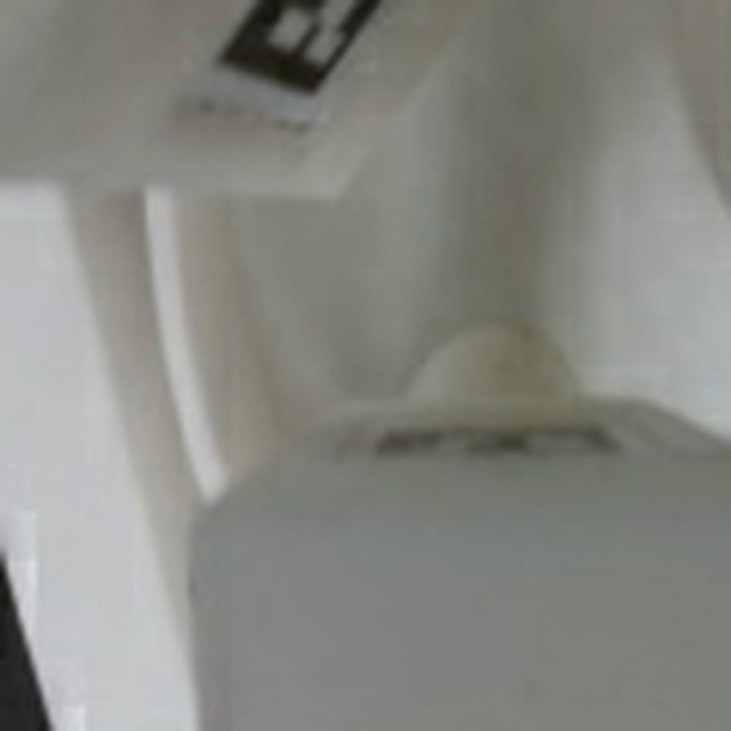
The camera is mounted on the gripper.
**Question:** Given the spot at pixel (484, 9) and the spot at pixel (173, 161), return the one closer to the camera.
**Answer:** the spot at pixel (173, 161)

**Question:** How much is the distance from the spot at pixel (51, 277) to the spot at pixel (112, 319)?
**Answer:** 8 mm

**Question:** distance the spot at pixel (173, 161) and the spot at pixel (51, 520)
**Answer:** 64 mm

